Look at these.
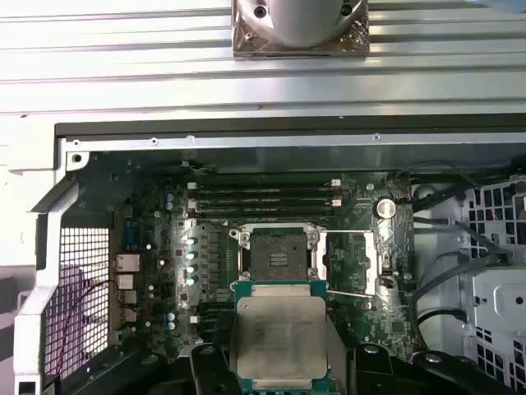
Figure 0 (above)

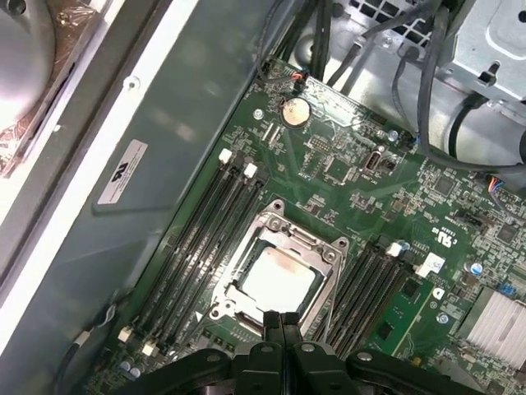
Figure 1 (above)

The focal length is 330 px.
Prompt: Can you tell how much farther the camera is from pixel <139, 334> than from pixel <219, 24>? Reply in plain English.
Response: Around 3.5 inches, I think.

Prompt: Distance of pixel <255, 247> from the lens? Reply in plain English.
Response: I'd say 9.5 inches.

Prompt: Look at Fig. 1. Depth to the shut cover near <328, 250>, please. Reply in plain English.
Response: Depth: 9.4 inches.

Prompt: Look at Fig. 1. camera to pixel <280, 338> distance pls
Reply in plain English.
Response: About 5.2 inches.

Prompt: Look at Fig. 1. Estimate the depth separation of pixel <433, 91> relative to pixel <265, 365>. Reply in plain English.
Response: Pixel <433, 91> sits 6.1 inches further back.

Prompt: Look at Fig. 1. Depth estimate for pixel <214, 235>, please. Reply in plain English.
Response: Close to 9.6 inches.

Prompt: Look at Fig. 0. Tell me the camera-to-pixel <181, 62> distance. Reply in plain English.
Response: 15.2 inches or so.

